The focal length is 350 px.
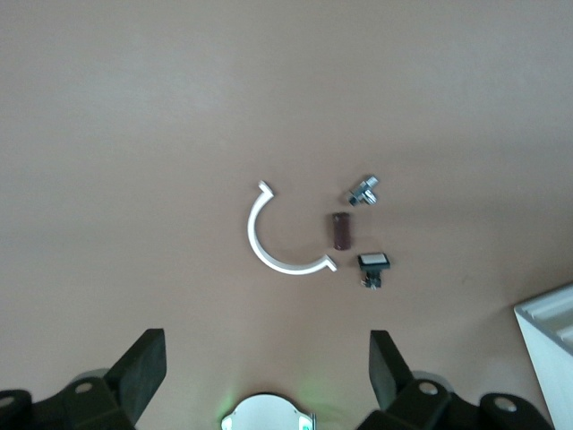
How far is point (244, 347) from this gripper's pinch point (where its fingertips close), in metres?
0.56

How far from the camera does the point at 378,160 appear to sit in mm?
578

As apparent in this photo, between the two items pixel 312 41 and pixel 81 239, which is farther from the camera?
pixel 81 239

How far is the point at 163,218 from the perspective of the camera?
610 mm

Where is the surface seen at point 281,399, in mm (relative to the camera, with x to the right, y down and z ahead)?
(-16, 370, 709)

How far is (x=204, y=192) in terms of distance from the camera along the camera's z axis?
1.956ft

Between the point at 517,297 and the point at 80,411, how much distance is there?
29.27 inches

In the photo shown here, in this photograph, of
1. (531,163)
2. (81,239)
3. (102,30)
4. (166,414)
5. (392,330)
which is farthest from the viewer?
(166,414)

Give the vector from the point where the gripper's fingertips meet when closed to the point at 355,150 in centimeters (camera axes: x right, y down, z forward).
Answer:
(12.0, -17.4, 40.9)

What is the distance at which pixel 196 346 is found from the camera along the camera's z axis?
68.4 cm

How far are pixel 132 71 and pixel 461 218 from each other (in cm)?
59.8

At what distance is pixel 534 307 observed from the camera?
24.73 inches

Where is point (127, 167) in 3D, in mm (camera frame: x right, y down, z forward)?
(-274, -86, 585)

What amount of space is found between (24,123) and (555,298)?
38.15 inches

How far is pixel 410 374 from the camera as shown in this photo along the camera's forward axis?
0.12 metres

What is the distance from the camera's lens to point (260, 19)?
51.9cm

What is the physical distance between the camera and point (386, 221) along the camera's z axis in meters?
0.61

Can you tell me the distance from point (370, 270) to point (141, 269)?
416mm

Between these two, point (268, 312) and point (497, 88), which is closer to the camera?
point (497, 88)

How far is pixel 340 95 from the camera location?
549 millimetres

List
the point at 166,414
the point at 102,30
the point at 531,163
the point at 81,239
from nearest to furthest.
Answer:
1. the point at 102,30
2. the point at 531,163
3. the point at 81,239
4. the point at 166,414

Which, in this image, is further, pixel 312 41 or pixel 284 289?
pixel 284 289

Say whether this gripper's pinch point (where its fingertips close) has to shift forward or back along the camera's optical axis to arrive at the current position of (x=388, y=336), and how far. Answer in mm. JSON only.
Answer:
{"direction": "back", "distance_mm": 20}

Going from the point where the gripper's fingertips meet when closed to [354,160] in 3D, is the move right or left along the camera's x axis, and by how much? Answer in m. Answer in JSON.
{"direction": "right", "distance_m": 0.120}

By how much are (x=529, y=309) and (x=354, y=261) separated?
0.33 metres

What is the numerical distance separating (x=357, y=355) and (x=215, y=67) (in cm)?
58.5

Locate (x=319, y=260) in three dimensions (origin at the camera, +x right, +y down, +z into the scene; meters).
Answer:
(0.054, 0.075, 0.629)
